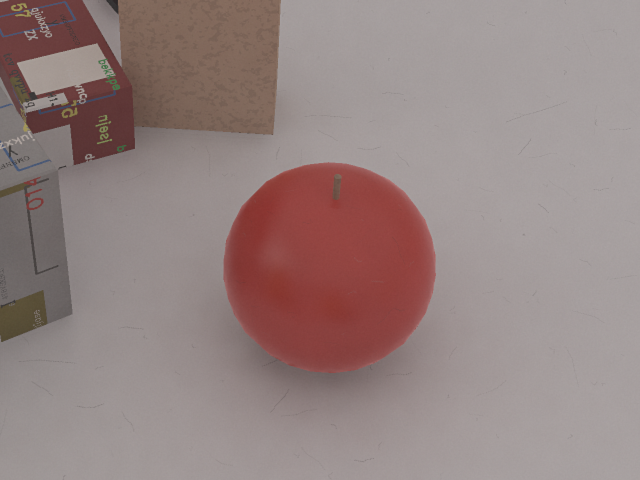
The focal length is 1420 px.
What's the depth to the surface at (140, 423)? About 517mm.
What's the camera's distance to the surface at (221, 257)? Roughly 575mm.
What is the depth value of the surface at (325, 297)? I'd say 489mm.
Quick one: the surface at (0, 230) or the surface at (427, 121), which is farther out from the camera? That's the surface at (427, 121).
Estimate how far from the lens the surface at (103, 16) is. The camera is 679mm from the surface at (103, 16).
